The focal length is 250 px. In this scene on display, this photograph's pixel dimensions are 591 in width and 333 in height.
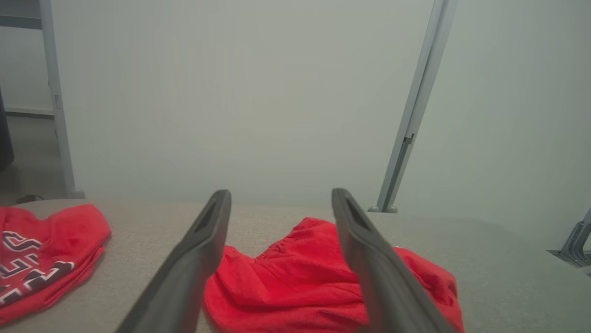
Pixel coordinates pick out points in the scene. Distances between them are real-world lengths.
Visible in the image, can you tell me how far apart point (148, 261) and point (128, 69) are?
1.739 ft

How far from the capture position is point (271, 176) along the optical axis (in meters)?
0.779

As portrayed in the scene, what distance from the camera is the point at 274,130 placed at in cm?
73.4

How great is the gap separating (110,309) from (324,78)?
66.7cm

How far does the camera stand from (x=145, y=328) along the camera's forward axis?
5.1cm

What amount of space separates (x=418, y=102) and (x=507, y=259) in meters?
0.499

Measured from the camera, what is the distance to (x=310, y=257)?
27.8 centimetres

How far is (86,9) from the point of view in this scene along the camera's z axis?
1.833 ft

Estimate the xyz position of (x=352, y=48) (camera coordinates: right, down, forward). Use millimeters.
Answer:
(152, -315, 700)

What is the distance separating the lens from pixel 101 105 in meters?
0.630

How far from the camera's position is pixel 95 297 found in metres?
0.239

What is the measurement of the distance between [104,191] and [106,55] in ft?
1.214

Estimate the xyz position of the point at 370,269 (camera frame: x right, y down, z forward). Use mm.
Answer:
(21, 28, 70)

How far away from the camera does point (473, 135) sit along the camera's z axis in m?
0.852

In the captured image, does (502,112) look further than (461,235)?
Yes

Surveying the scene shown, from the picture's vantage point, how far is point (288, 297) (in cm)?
23.2

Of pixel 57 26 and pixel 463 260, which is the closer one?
pixel 463 260

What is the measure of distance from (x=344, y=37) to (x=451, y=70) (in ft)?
1.115

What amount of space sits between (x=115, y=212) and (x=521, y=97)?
3.749ft

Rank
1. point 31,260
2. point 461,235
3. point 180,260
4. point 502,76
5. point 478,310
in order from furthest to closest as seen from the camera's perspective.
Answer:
point 502,76
point 461,235
point 478,310
point 31,260
point 180,260

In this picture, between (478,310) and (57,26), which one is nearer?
(478,310)

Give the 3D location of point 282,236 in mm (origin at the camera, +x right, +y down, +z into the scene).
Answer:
(-21, 109, 393)

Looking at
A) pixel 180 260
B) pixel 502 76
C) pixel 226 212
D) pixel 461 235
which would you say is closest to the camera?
pixel 180 260
